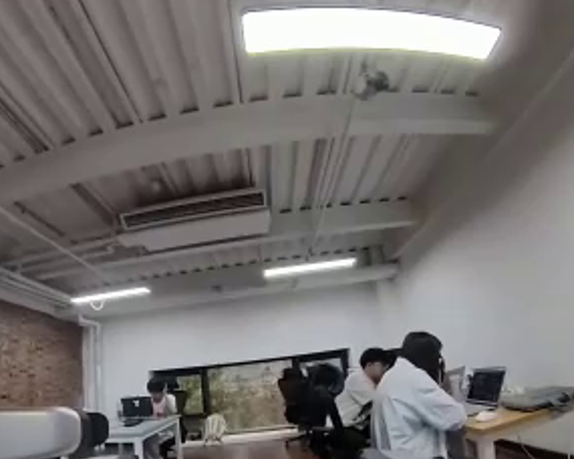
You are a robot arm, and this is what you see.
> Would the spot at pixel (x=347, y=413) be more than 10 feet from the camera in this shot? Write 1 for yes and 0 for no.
0
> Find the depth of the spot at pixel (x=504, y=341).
8 feet
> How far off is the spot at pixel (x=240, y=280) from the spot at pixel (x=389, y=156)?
10 feet
